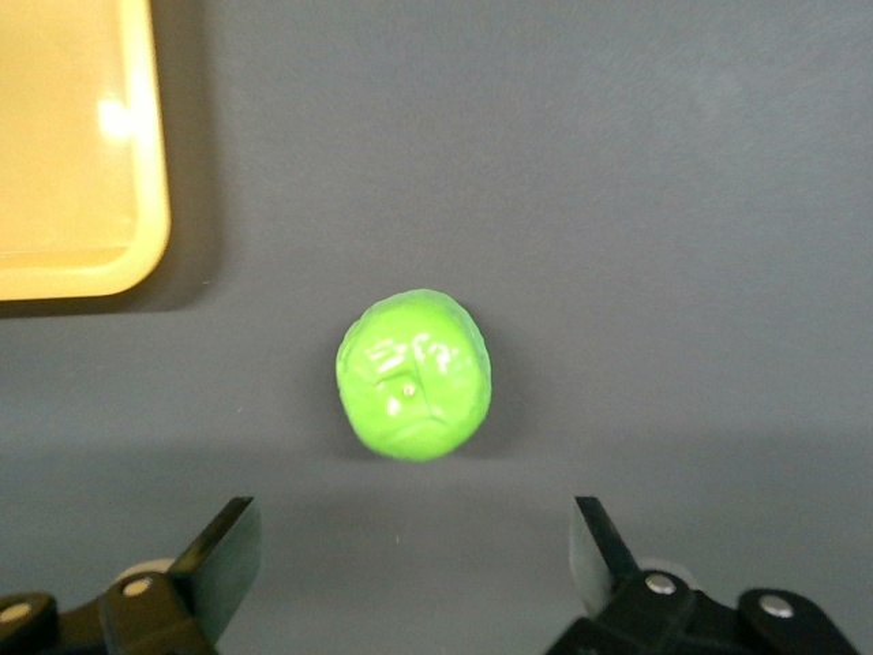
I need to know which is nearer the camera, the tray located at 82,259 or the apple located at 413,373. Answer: The apple is the nearer one.
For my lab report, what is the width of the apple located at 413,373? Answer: Around 66 mm across.
